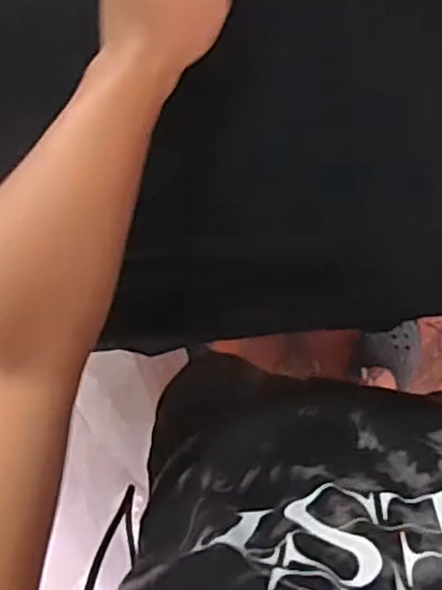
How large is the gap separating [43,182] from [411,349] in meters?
0.997

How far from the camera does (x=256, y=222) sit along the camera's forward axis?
0.511m

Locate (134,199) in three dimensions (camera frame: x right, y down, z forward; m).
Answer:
(-0.053, -0.061, 0.423)

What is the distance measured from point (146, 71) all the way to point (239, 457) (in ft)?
0.890

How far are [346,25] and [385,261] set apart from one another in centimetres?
18.5

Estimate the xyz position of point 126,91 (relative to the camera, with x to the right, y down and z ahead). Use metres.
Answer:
(-0.059, -0.130, 0.420)

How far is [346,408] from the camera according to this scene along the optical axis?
0.449m

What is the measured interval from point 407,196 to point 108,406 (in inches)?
18.13

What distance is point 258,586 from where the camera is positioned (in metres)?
0.245

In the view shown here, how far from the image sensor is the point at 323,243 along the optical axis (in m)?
0.515

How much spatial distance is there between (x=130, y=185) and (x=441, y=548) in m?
0.266

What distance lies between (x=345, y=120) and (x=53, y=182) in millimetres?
235

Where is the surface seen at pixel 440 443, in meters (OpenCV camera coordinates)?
(0.138, 0.091, 0.418)

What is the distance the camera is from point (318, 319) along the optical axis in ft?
1.701

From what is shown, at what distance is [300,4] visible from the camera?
485mm

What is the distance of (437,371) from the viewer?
1257mm

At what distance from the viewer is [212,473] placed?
497 millimetres

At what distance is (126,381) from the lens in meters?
0.905
